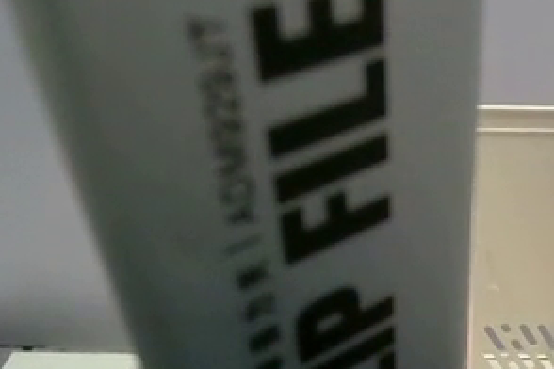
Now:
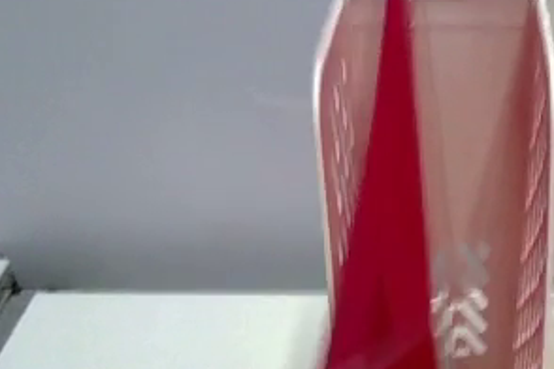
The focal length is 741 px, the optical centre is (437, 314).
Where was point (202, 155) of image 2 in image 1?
hidden
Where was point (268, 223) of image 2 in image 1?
hidden
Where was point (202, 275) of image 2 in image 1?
hidden
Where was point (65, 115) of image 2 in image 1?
[48, 190]
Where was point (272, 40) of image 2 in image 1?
hidden
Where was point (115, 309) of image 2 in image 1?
out of view
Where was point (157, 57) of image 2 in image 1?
hidden
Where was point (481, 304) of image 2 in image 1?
out of view
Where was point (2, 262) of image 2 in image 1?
out of view
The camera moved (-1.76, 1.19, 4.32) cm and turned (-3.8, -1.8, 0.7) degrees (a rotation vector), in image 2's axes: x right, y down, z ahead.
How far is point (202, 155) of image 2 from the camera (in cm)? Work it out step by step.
In image 1: hidden, so can't triangulate
Estimated depth ≈ 54.0 cm
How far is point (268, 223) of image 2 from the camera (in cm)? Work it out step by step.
In image 1: hidden, so can't triangulate
Estimated depth ≈ 58.3 cm
